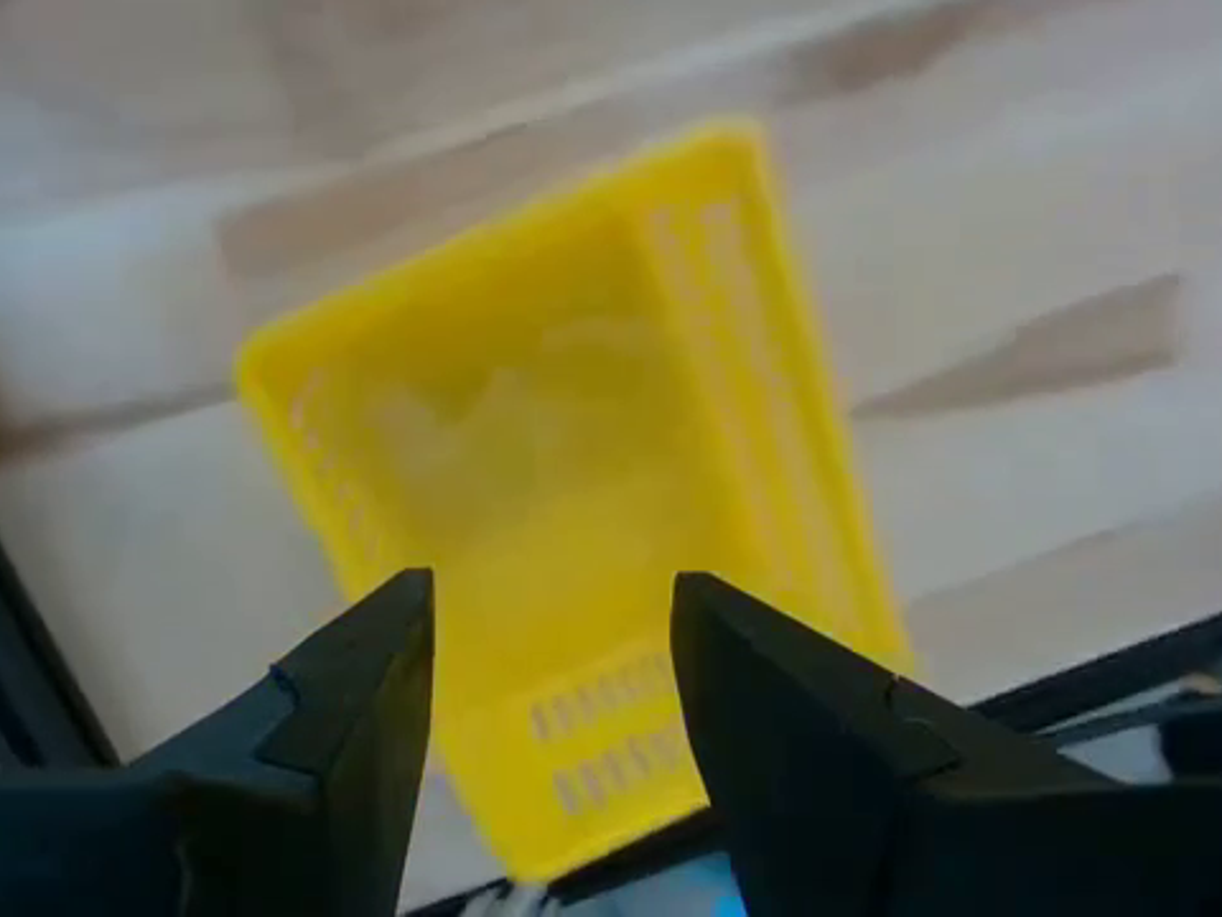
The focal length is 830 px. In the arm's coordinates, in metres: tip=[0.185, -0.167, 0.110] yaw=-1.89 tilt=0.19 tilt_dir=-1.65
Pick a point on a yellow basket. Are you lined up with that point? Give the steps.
Yellow basket: pixel (551, 424)
Spot straight below the gripper: (446, 398)
Gap right in the image ~ 0.030 m
Gap up in the image ~ -0.009 m
Image right, in the arm's axes = (cos(yaw), sin(yaw)) = (cos(-1.89), sin(-1.89)) = (-0.314, -0.949)
Image up, in the arm's axes = (-sin(yaw), cos(yaw)) = (0.949, -0.314)
Move = gap right * image right + gap up * image up = 0.030 * (-0.314, -0.949) + (-0.009) * (0.949, -0.314) = (-0.018, -0.026) m
Goal = tip + move = (0.185, -0.167) + (-0.018, -0.026) = (0.167, -0.193) m
Length of the move = sqrt((-0.018)**2 + (-0.026)**2) = 0.032 m
Lined up (within 0.02 m)? 0.032 >= 0.02, so no
